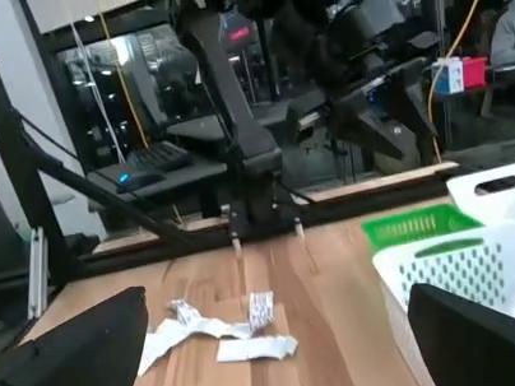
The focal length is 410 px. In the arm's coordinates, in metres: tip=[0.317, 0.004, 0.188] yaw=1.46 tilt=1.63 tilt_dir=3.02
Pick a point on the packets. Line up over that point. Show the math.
Packets: at (224, 329)
Spot straight below the gripper: below the image
Gap right in the image ≈ -0.081 m
Gap up in the image ≈ 0.316 m
Image right, in the arm's axes = (cos(yaw), sin(yaw)) = (cos(1.46), sin(1.46)) = (0.111, 0.994)
Image up, in the arm's axes = (-sin(yaw), cos(yaw)) = (-0.994, 0.111)
Move = gap right × image right + gap up × image up = -0.081 × (0.111, 0.994) + 0.316 × (-0.994, 0.111) = (-0.323, -0.045) m
Goal = tip + move = (0.317, 0.004) + (-0.323, -0.045) = (-0.006, -0.041) m
Length of the move = √((-0.323)² + (-0.045)²) = 0.326 m
Already lined up (within 0.02 m)? 0.326 ≥ 0.02, so no
